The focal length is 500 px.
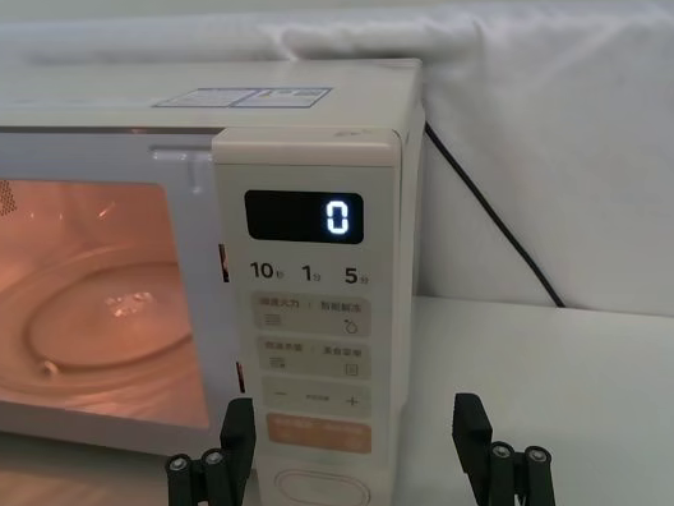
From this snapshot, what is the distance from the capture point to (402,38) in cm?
44.2

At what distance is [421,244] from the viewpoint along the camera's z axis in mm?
540

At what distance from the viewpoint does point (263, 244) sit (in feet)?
0.753

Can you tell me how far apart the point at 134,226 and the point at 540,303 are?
462mm

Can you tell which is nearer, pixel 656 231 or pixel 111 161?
pixel 111 161

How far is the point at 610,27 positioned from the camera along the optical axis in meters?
0.410

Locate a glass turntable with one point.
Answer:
(87,318)

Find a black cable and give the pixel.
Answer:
(495, 222)

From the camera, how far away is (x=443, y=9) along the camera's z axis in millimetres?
435

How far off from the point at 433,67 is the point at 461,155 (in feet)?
0.286

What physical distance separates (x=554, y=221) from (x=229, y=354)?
1.199ft

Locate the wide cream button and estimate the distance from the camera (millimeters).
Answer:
[321, 488], 301 millimeters

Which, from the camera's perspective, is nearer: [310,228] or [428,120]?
[310,228]

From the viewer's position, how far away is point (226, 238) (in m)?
0.232

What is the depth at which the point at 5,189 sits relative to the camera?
508 millimetres

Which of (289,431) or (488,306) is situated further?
(488,306)

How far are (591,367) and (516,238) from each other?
0.140m

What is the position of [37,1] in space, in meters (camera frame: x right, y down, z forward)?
(-0.363, -0.304, 0.593)

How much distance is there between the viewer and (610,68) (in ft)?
1.383

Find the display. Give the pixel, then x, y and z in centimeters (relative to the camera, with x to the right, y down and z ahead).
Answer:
(303, 215), at (-1.5, -1.6, 22.0)

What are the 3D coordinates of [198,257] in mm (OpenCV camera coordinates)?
(-67, 2, 241)
